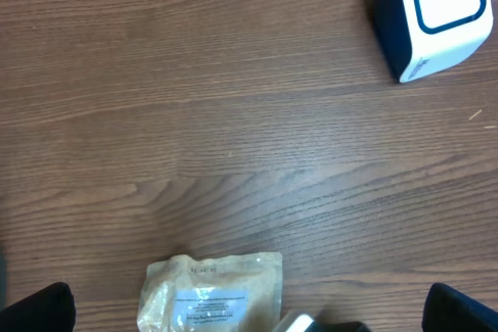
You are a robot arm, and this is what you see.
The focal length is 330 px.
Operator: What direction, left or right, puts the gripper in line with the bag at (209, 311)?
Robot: left
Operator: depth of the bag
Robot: 12.7 in
